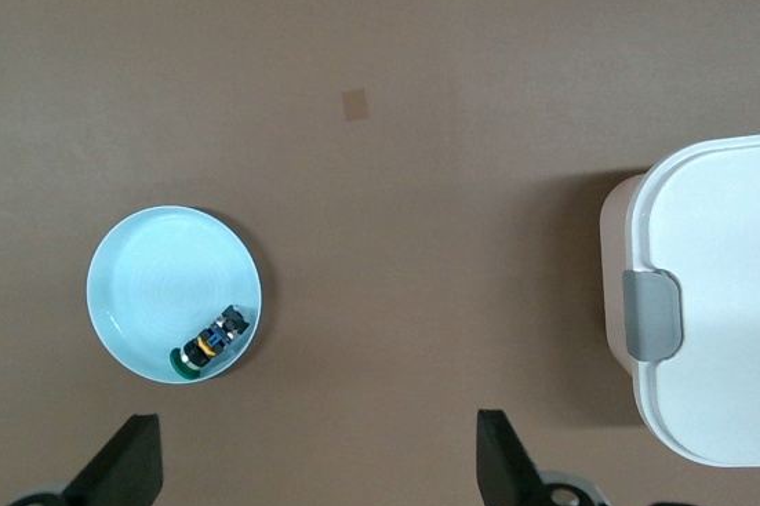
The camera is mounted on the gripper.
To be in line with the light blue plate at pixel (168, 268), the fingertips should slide 7.3in to the left.
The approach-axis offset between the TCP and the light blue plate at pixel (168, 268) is 15.4in.
